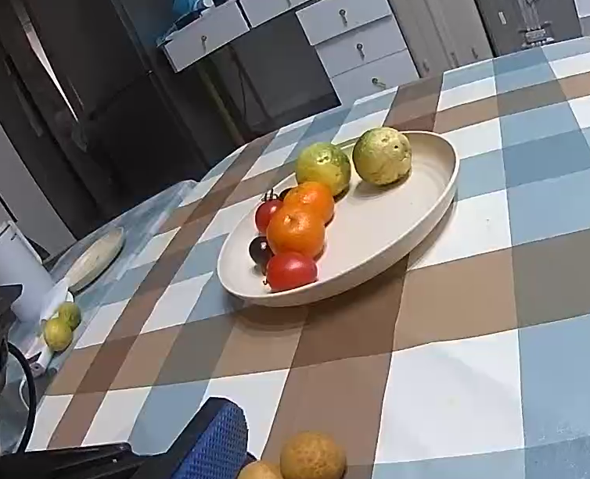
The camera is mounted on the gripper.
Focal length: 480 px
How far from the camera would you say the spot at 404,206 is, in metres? 0.347 metres.
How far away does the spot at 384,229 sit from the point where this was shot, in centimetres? 33.7 centimetres.
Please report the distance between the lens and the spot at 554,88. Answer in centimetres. 39.9 centimetres.
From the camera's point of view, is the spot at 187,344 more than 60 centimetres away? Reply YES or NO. NO.
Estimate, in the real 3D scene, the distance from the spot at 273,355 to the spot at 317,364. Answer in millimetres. 39 millimetres.
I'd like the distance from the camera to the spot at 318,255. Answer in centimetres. 35.5 centimetres.
